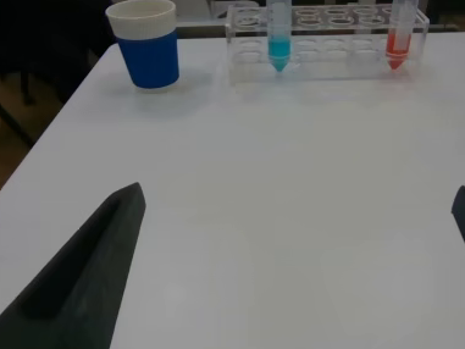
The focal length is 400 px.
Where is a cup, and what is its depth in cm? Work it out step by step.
Pixel: (143, 18)
Edge pixels: (120, 46), (176, 42)
Apparent size = sqrt((176 - 120)^2 + (46 - 42)^2) = 56 px
True size: about 6.2 cm
Depth = focal length * true size / apparent size = 400 * 6.2 / 56 = 44.3 cm
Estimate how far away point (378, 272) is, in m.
0.279
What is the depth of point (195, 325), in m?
0.252
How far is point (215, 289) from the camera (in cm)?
27.1
